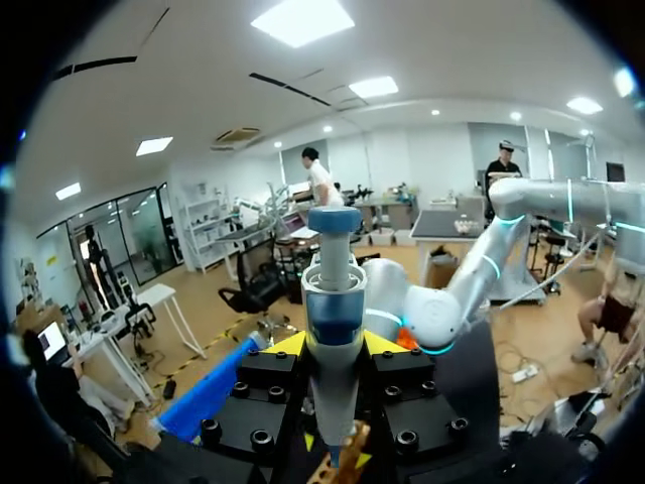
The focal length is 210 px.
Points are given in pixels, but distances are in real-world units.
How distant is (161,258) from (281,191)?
12.748 feet

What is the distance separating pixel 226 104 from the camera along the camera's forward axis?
2.016 meters

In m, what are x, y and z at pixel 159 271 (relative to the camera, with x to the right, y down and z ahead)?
(-4.532, 0.513, 4.243)

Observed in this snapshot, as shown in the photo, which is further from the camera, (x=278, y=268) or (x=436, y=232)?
(x=278, y=268)

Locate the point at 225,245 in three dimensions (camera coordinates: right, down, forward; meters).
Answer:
(-1.806, -0.111, 3.282)

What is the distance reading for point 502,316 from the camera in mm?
1501

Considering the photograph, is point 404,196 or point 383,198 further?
point 383,198

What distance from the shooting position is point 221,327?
2111mm

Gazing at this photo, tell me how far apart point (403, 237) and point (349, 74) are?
2.774 m

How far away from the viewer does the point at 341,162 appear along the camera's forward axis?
5325mm

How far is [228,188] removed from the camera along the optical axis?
467.1 centimetres

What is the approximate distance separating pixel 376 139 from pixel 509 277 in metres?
4.152

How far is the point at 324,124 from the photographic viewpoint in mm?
3823

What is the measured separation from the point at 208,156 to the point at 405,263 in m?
4.811

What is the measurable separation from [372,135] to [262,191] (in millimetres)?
3341

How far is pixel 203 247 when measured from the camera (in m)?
3.955

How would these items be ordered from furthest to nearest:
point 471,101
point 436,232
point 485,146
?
point 485,146
point 471,101
point 436,232

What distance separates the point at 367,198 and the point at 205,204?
3744 millimetres

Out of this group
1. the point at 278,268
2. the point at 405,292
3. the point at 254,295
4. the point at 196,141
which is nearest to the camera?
the point at 405,292

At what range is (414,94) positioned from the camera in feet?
8.416

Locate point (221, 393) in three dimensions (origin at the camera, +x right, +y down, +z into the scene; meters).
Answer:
(-0.196, 0.249, 0.278)

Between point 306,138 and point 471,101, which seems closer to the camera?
point 471,101

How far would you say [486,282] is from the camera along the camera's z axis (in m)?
0.368
